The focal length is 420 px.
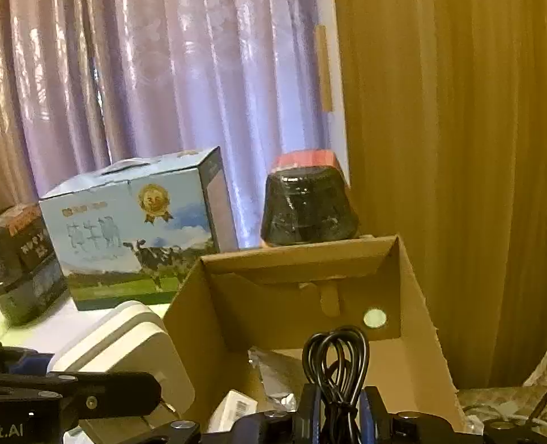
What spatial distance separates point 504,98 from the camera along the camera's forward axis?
628 mm

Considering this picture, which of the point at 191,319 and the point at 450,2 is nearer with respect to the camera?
the point at 191,319

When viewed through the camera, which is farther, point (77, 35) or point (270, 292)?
point (77, 35)

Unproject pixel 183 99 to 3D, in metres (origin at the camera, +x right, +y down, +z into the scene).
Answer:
(-0.337, -0.454, 1.493)

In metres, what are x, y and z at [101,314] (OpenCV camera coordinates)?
(-0.279, 0.136, 0.628)

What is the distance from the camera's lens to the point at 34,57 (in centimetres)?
143.3

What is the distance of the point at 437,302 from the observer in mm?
782

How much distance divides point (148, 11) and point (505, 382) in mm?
1639

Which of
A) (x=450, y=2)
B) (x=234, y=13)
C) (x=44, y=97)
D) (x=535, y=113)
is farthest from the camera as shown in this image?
(x=44, y=97)

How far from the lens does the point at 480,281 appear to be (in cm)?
75.6

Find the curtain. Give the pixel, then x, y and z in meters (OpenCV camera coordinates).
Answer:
[142,45], at (-0.492, -0.659, 1.420)

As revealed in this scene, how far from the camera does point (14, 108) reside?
1.495 meters

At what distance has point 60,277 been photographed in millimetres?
722

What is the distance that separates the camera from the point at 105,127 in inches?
59.16

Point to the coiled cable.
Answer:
[338,384]

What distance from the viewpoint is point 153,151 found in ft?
5.063

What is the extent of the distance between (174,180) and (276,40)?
988 mm

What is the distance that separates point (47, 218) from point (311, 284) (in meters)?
0.428

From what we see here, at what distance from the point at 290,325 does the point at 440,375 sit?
236mm
